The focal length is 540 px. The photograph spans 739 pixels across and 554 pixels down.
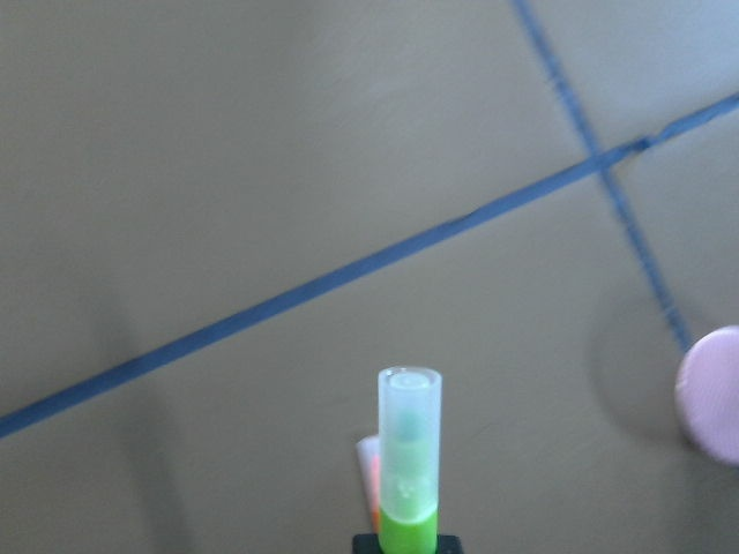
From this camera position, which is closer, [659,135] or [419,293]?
[419,293]

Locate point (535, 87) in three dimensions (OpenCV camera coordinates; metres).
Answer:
(0.109, -0.127, 0.354)

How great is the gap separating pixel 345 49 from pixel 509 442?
0.26 meters

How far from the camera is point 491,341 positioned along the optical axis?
32.1 cm

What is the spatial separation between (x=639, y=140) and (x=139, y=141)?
318mm

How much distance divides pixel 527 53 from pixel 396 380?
0.971 ft

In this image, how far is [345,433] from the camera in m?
0.30

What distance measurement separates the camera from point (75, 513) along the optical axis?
0.27 meters

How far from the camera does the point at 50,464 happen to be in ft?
0.90

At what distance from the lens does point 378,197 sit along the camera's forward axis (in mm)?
325

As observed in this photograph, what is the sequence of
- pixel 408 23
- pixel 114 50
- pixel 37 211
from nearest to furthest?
1. pixel 37 211
2. pixel 114 50
3. pixel 408 23

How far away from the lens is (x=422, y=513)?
0.459 ft

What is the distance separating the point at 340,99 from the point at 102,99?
138 millimetres

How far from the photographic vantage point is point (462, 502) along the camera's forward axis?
0.990ft

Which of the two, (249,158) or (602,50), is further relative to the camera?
(602,50)

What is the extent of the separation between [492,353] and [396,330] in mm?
59

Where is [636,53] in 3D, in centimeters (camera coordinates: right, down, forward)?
(18.5, -15.7, 37.1)

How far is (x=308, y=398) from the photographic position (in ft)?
0.98

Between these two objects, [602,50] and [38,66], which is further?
[602,50]

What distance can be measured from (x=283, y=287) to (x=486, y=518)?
0.17 m

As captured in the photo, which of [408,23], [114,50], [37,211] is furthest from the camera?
[408,23]

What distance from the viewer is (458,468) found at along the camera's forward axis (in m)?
0.30

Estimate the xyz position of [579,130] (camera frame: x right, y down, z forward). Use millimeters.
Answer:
(138, -98, 354)
